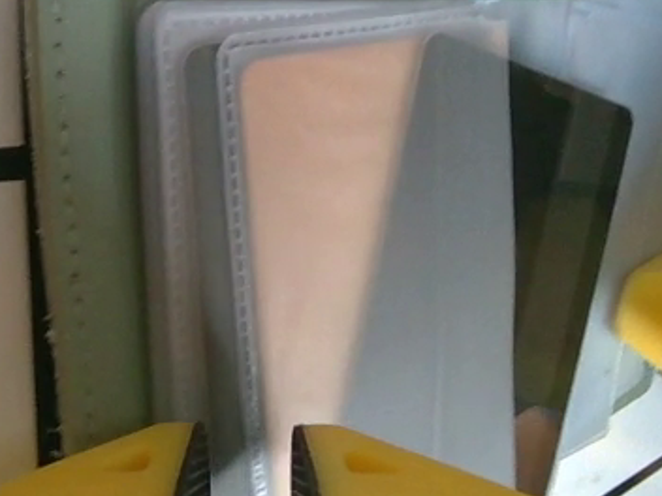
real distance pixel (585,68) to pixel (141,15):
0.09 meters
real distance pixel (260,0) to pixel (644,369):
0.16 meters
real distance pixel (200,224) to pixel (403,335):
0.04 meters
larger camera distance pixel (200,224) or pixel (403,335):
pixel (403,335)
lens-to-pixel (585,68) distance:
0.14 meters
lens-to-pixel (260,0) distance:
0.09 meters
distance camera to pixel (141,15):
0.08 meters
pixel (271,399) camera depth:
0.10 meters
